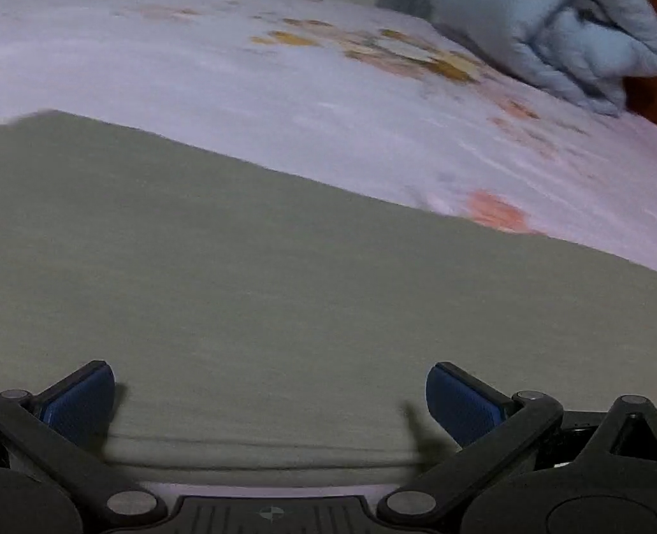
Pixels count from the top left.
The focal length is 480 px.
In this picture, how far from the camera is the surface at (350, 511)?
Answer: Roughly 0.062 m
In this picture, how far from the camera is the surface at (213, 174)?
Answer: Roughly 0.282 m
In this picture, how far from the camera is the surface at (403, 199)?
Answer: Roughly 0.334 m
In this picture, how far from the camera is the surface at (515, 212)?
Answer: Roughly 0.371 m
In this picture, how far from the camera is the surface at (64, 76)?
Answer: Roughly 0.372 m
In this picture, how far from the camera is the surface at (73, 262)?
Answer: Roughly 0.198 m
